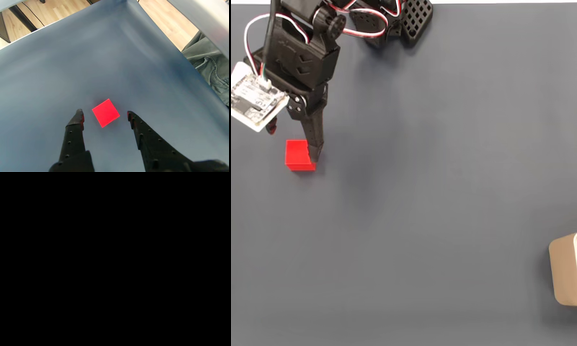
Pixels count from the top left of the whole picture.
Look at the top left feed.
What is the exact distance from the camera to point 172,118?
15.8 centimetres

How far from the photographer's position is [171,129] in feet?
0.506

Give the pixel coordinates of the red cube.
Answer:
(105,112)

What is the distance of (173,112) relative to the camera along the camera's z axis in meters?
0.160

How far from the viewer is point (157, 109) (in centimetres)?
16.2

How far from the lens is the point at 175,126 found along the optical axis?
0.155 metres

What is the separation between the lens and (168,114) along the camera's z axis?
159 millimetres
